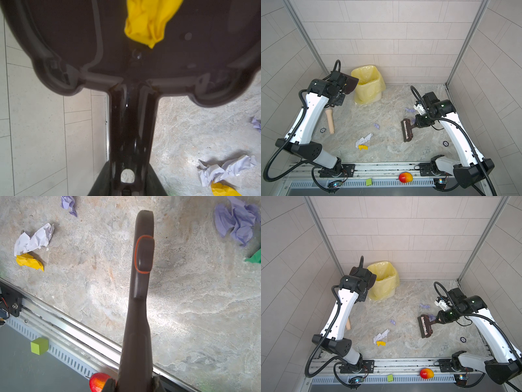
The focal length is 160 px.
> What's the 3D distance the bench at (168, 300) to the red-yellow mango at (96, 383)?
Somewhere around 0.227 m.
> From where this photo was taken, how far away is the bench at (168, 300)?
Depth: 0.305 m.
> Find the distance between the spot at pixel (243, 206) and the spot at pixel (142, 387).
0.249 m
> Estimate the distance between the camera and the red-yellow mango at (96, 383).
About 0.346 m from the camera.
> Is the spot at pixel (243, 206) or is the spot at pixel (22, 238) the farther one from the camera?
Probably the spot at pixel (22, 238).
> Estimate the real-world distance between the spot at pixel (176, 319) and the spot at pixel (98, 389).
About 0.217 m, straight-line.
> Determine the additional camera distance of the spot at pixel (2, 286) over the spot at pixel (176, 319).
It's 0.153 m deeper.
